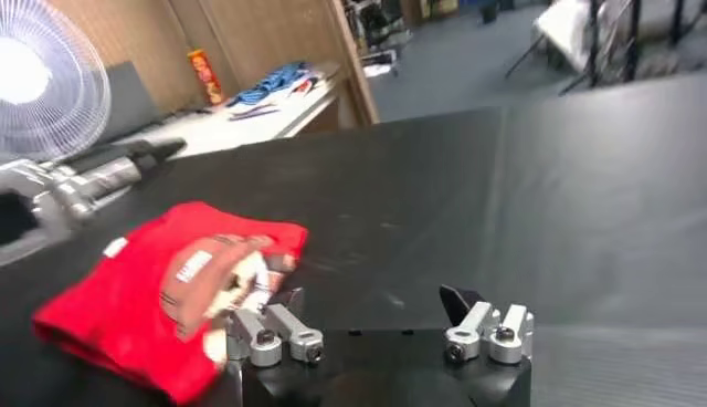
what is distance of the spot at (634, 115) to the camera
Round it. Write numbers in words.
Forty-five centimetres
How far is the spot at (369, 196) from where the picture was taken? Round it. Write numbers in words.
Forty-seven centimetres
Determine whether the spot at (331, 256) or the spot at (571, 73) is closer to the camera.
The spot at (331, 256)
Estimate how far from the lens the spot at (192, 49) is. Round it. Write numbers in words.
One hundred fifty-seven centimetres
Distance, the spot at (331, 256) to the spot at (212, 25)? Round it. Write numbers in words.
One hundred forty-seven centimetres
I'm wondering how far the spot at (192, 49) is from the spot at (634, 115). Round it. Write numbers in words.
One hundred sixty-four centimetres
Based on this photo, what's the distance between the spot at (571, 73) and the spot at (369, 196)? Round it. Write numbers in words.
Three hundred fourteen centimetres
